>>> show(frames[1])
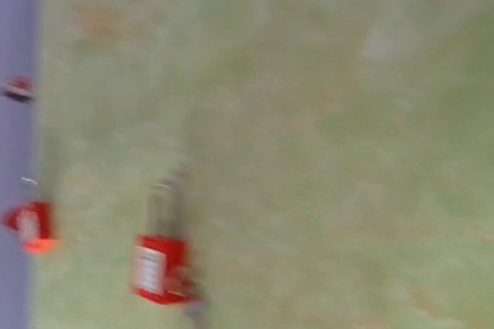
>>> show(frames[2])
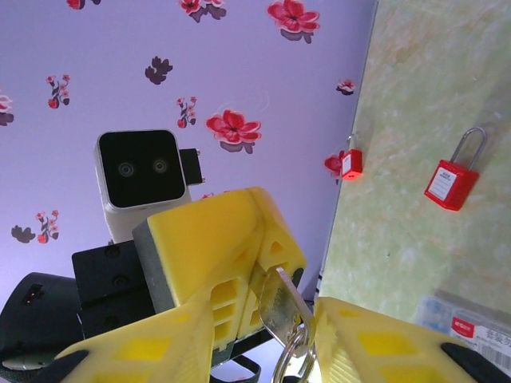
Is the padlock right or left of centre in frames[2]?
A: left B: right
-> B: right
